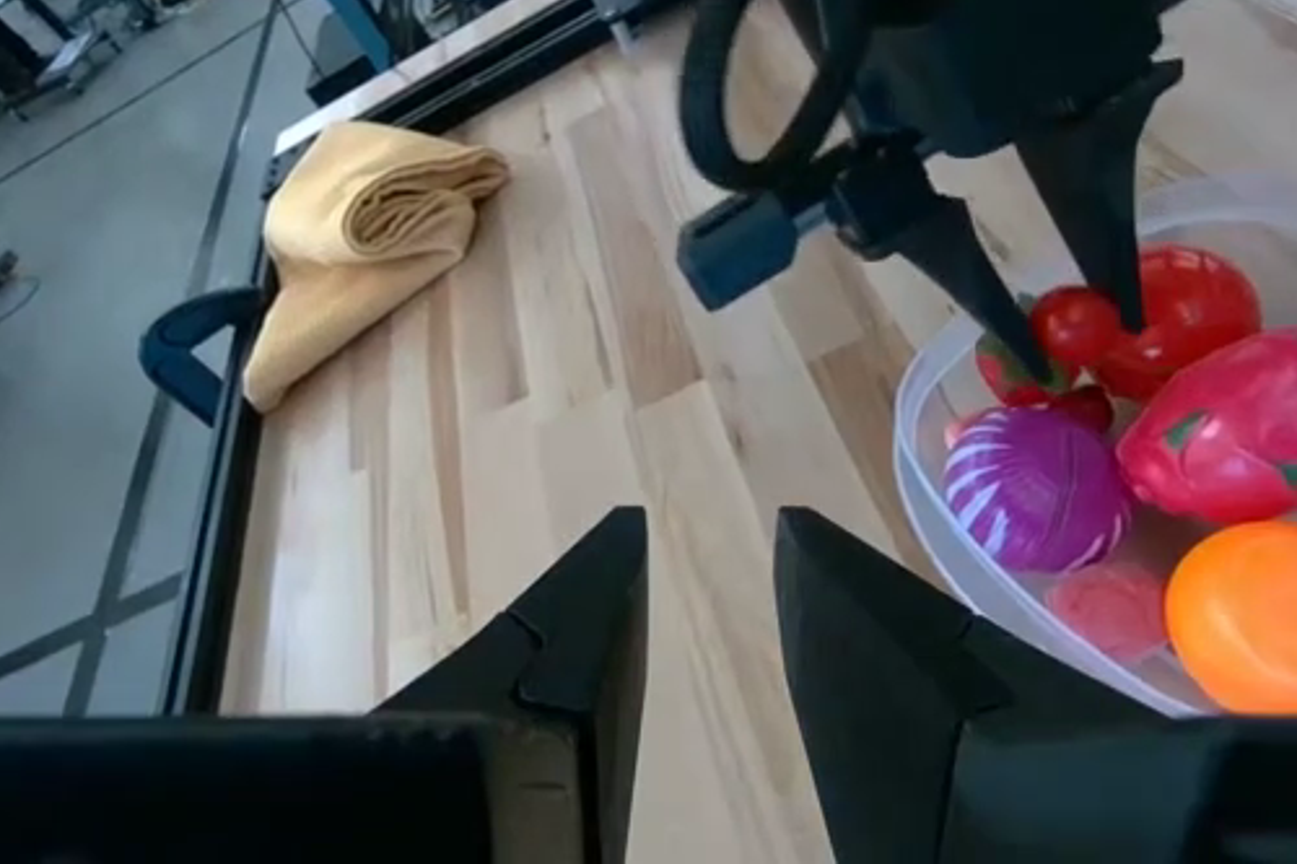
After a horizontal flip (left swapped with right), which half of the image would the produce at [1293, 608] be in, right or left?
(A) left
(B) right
(A) left
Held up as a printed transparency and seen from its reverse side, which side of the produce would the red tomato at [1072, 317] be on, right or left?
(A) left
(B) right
(B) right
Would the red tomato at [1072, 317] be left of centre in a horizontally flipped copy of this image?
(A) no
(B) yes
(B) yes
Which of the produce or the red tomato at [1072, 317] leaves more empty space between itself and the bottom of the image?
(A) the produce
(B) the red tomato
(B) the red tomato
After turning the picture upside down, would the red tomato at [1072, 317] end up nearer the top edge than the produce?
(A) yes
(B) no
(B) no
